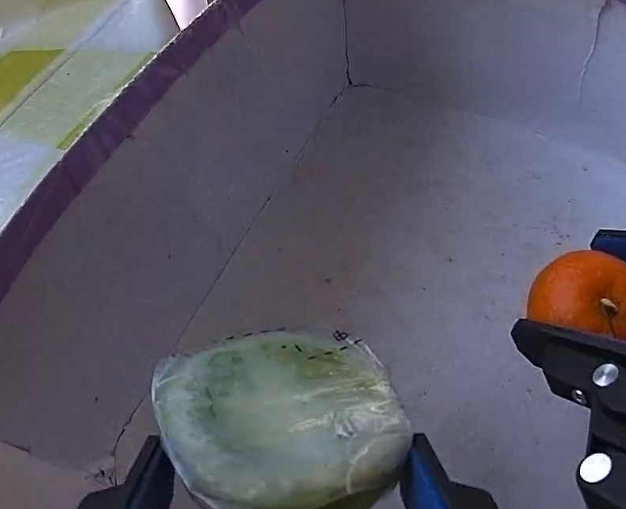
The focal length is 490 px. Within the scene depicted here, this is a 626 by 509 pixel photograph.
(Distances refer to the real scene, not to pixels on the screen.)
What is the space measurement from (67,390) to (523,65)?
291 millimetres

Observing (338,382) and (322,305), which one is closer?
(338,382)

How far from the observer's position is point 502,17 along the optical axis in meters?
0.25

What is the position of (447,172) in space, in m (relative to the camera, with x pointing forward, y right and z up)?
(0.270, 0.076, 0.048)

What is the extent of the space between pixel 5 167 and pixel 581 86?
0.30 m

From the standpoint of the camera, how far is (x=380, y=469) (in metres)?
0.10

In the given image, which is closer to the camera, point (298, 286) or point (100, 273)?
point (100, 273)

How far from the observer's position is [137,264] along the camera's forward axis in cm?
17.9

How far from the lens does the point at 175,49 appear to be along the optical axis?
0.17 m

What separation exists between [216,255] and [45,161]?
0.10 meters

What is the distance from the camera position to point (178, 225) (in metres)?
0.20

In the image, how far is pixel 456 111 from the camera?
30.0 cm

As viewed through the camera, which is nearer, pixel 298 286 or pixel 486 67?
pixel 298 286

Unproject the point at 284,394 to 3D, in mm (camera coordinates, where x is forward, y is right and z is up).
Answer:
(112, -7, -33)

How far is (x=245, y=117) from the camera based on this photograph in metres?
0.22

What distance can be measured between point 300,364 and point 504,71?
241 mm

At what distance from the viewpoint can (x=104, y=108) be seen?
5.75 inches

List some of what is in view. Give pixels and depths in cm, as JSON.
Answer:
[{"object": "plastic-wrapped green fruit", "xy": [280, 419], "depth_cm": 10.6}]
